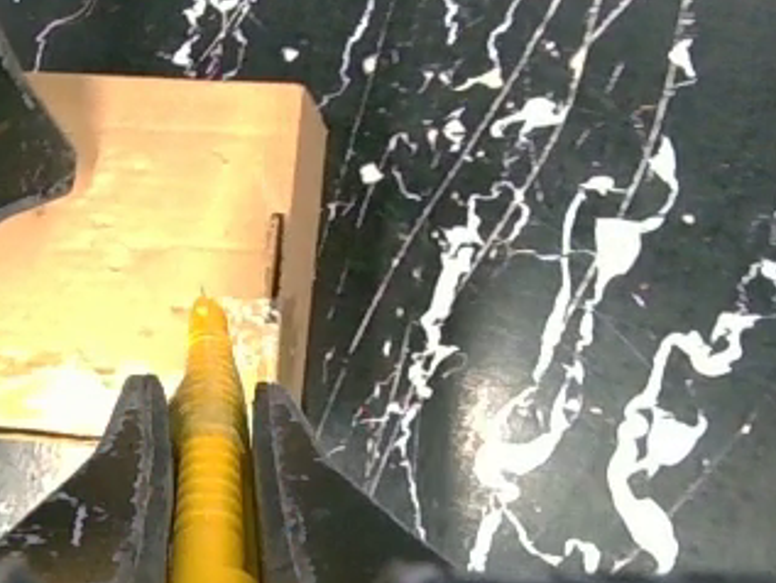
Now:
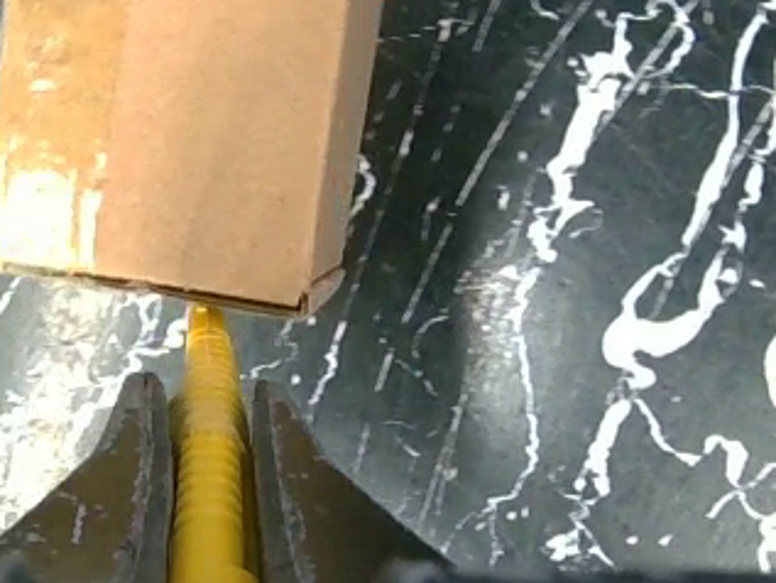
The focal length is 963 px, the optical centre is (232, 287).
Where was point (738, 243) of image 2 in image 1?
[577, 378]
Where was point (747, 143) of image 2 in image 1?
[578, 295]
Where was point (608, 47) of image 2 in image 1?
[462, 222]
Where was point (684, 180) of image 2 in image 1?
[530, 327]
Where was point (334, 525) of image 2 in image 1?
on the gripper
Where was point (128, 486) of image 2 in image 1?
on the gripper
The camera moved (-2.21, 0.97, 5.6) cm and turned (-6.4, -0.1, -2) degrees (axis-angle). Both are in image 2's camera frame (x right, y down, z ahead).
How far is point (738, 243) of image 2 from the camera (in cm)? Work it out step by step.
Match in image 1: (577, 378)
Lens distortion: small
Without the rotation = (577, 378) rotated by (6.4, 0.1, 2) degrees = (576, 282)
Shift in x = 576 − 738 = -162 px
Pixels from centre = 576 − 232 = 344 px
Depth = (focal length × move right − pixels from centre × move ahead) / shift = (963 × (-2.21) − 344 × 5.6) / (-162) = (-2128.23 − 1926.4) / (-162) = -4054.63 / (-162) = 25.0 cm
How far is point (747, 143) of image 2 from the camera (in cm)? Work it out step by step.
Match in image 1: (578, 295)
Lens distortion: small
Without the rotation = (578, 295) rotated by (6.4, 0.1, 2) degrees = (583, 199)
Shift in x = 583 − 747 = -164 px
Pixels from centre = 583 − 232 = 351 px
Depth = (focal length × move right − pixels from centre × move ahead) / shift = (963 × (-2.21) − 351 × 5.6) / (-164) = (-2128.23 − 1965.6) / (-164) = -4093.83 / (-164) = 25.0 cm
